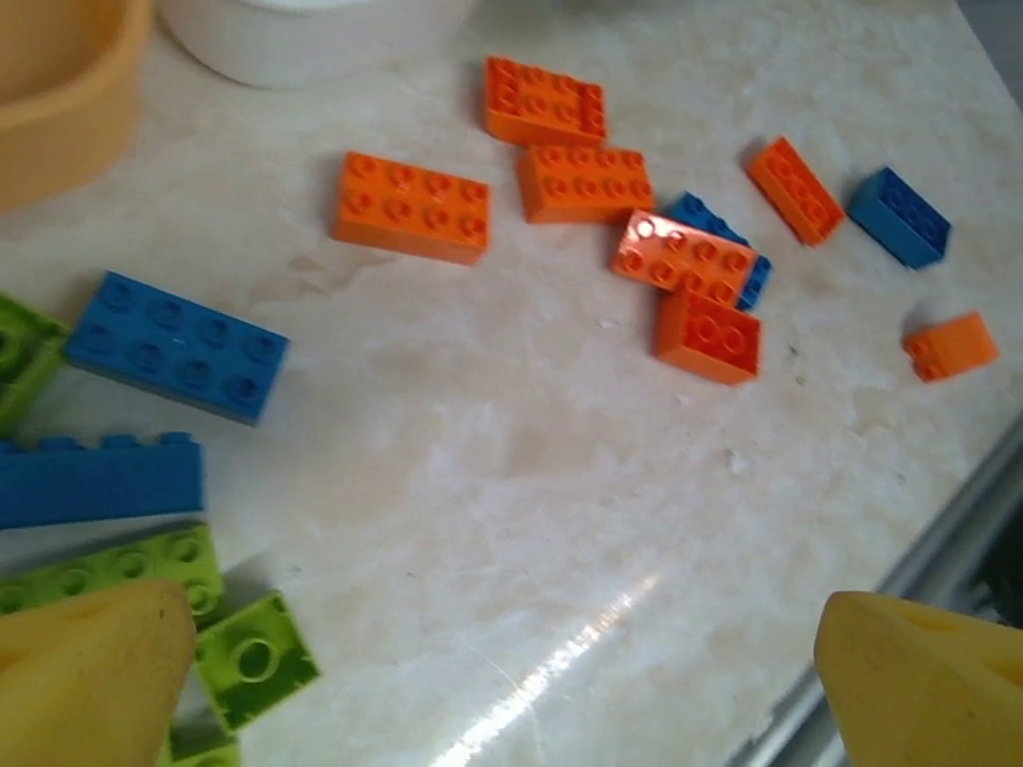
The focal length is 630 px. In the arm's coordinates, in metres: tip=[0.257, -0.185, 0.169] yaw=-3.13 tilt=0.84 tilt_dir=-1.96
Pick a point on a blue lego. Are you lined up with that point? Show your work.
Blue lego: at (61, 483)
Spot straight below the gripper: (336, 596)
Gap right in the picture ≈ -0.086 m
Gap up in the picture ≈ 0.031 m
Picture right, in the arm's axes = (cos(yaw), sin(yaw)) = (cos(-3.13), sin(-3.13)) = (-1.000, -0.012)
Picture up, in the arm's axes = (-sin(yaw), cos(yaw)) = (0.012, -1.000)
Move = gap right × picture right + gap up × picture up = -0.086 × (-1.000, -0.012) + 0.031 × (0.012, -1.000) = (0.086, -0.030) m
Target = tip + move = (0.257, -0.185) + (0.086, -0.030) = (0.343, -0.215) m
Length of the move = √(0.086² + (-0.030)²) = 0.091 m
Lined up (within 0.02 m)? 0.091 ≥ 0.02, so no
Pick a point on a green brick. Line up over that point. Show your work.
Green brick: at (253, 662)
Spot straight below the gripper: (336, 596)
Gap right in the picture ≈ -0.027 m
Gap up in the picture ≈ -0.020 m
Picture right, in the arm's axes = (cos(yaw), sin(yaw)) = (cos(-3.13), sin(-3.13)) = (-1.000, -0.012)
Picture up, in the arm's axes = (-sin(yaw), cos(yaw)) = (0.012, -1.000)
Move = gap right × picture right + gap up × picture up = -0.027 × (-1.000, -0.012) + (-0.020) × (0.012, -1.000) = (0.027, 0.020) m
Target = tip + move = (0.257, -0.185) + (0.027, 0.020) = (0.284, -0.165) m
Length of the move = √(0.027² + 0.020²) = 0.034 m
Lined up already (within 0.02 m)? 0.034 ≥ 0.02, so no
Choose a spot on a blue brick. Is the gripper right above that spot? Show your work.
Blue brick: at (144, 336)
Spot straight below the gripper: (336, 596)
Gap right in the picture ≈ -0.073 m
Gap up in the picture ≈ 0.083 m
Picture right, in the arm's axes = (cos(yaw), sin(yaw)) = (cos(-3.13), sin(-3.13)) = (-1.000, -0.012)
Picture up, in the arm's axes = (-sin(yaw), cos(yaw)) = (0.012, -1.000)
Move = gap right × picture right + gap up × picture up = -0.073 × (-1.000, -0.012) + 0.083 × (0.012, -1.000) = (0.074, -0.082) m
Target = tip + move = (0.257, -0.185) + (0.074, -0.082) = (0.331, -0.267) m
Length of the move = √(0.074² + (-0.082)²) = 0.110 m
Lined up (within 0.02 m)? 0.110 ≥ 0.02, so no
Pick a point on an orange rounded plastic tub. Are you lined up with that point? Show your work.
Orange rounded plastic tub: at (69, 51)
Spot straight below the gripper: (336, 596)
Gap right in the picture ≈ -0.118 m
Gap up in the picture ≈ 0.197 m
Picture right, in the arm's axes = (cos(yaw), sin(yaw)) = (cos(-3.13), sin(-3.13)) = (-1.000, -0.012)
Picture up, in the arm's axes = (-sin(yaw), cos(yaw)) = (0.012, -1.000)
Move = gap right × picture right + gap up × picture up = -0.118 × (-1.000, -0.012) + 0.197 × (0.012, -1.000) = (0.120, -0.196) m
Target = tip + move = (0.257, -0.185) + (0.120, -0.196) = (0.377, -0.381) m
Length of the move = √(0.120² + (-0.196)²) = 0.230 m
Lined up (within 0.02 m)? 0.230 ≥ 0.02, so no
